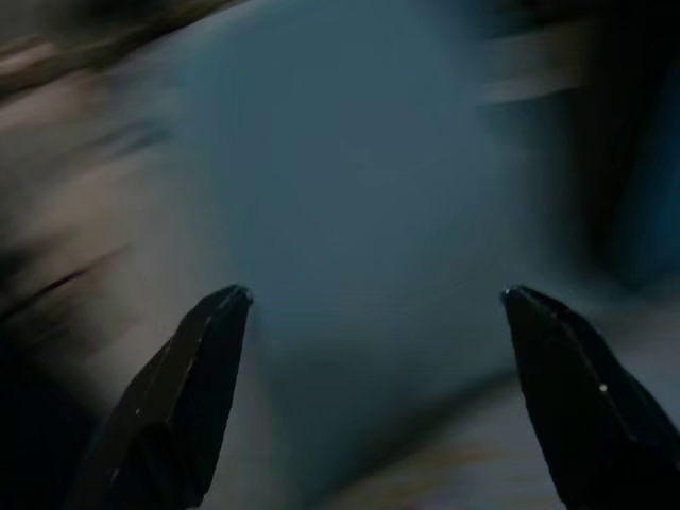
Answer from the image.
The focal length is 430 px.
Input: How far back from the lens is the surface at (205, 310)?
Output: 9.2 cm
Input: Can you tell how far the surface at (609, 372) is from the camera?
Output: 7.7 cm
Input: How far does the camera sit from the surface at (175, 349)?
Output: 8.0 cm
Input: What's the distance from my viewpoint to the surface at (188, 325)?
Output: 8.6 cm
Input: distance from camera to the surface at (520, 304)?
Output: 10.4 cm
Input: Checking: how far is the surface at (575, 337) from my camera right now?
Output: 8.4 cm
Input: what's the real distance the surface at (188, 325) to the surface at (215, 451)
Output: 2.6 cm
